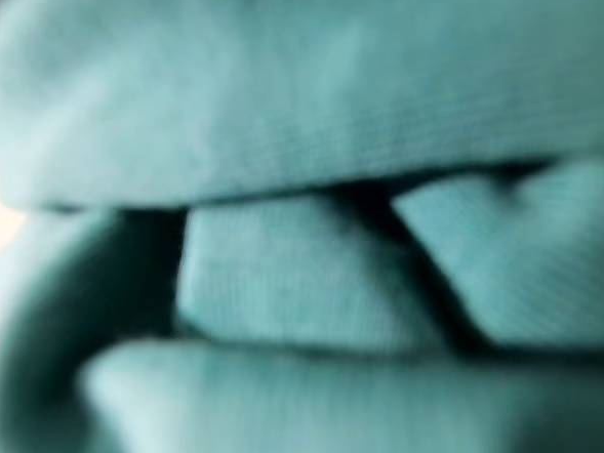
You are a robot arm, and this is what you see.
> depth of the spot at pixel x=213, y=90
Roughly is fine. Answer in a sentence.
The distance from the camera to the spot at pixel x=213, y=90 is 56 millimetres.
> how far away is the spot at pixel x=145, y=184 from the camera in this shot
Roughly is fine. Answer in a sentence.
Looking through the camera, the spot at pixel x=145, y=184 is about 61 millimetres away.
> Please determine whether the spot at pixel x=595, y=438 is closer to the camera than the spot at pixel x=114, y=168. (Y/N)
Y
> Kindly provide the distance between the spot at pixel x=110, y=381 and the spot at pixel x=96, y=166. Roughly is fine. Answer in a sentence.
Going straight from the spot at pixel x=110, y=381 to the spot at pixel x=96, y=166 covers 40 millimetres.
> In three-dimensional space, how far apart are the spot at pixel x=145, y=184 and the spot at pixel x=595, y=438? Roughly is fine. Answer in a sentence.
As the crow flies, the spot at pixel x=145, y=184 to the spot at pixel x=595, y=438 is 78 millimetres.
